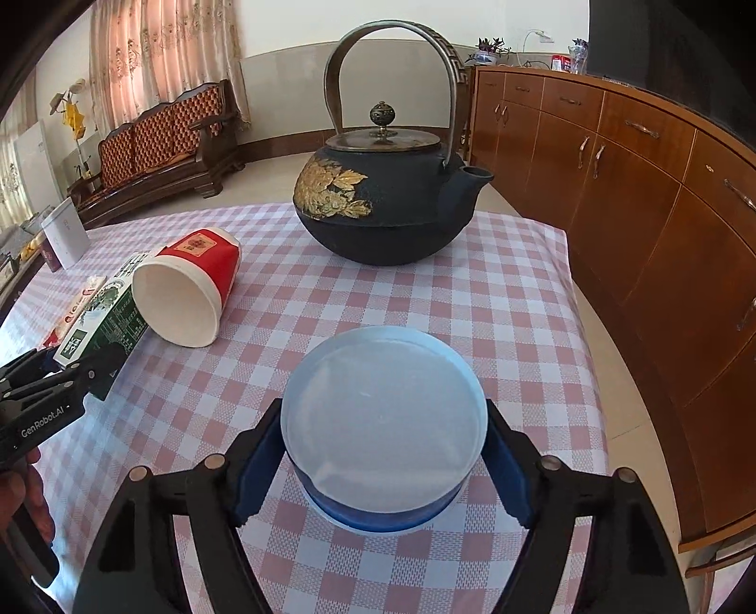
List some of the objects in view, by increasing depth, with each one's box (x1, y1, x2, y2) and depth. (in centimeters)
1. red paper cup: [132, 228, 241, 347], 15.8 cm
2. black teapot: [293, 20, 493, 265], 16.4 cm
3. wooden cabinet: [520, 113, 596, 230], 81.7 cm
4. wooden cabinet: [493, 101, 539, 211], 104.4 cm
5. wooden cabinet: [471, 72, 505, 172], 117.8 cm

